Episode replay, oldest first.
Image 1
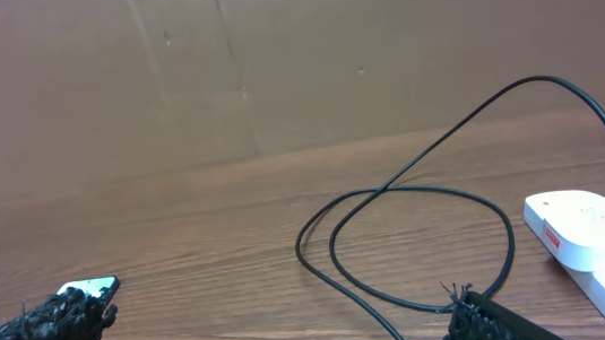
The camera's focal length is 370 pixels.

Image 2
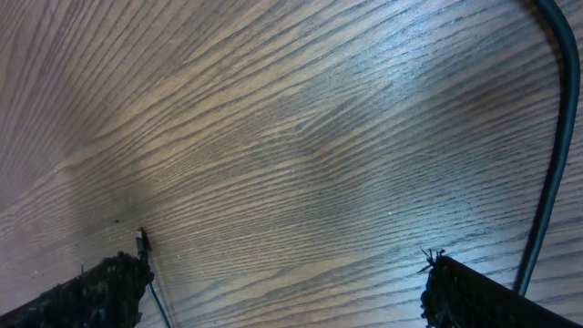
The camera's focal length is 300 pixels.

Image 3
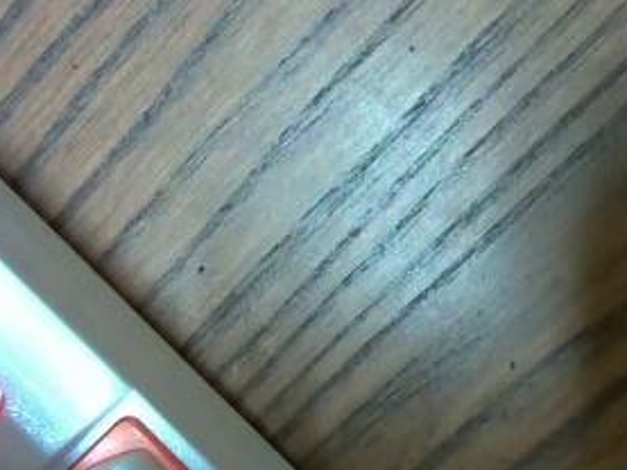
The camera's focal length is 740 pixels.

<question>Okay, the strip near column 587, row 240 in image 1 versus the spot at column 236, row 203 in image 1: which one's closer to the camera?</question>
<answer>the strip near column 587, row 240 in image 1</answer>
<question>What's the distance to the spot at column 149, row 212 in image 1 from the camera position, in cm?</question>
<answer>54.6 centimetres</answer>
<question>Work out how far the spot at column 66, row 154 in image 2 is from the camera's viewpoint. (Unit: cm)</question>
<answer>29.9 centimetres</answer>
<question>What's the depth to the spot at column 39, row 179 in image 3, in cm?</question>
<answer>13.4 centimetres</answer>
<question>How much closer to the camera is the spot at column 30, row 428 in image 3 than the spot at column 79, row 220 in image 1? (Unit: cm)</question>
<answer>46.5 centimetres</answer>
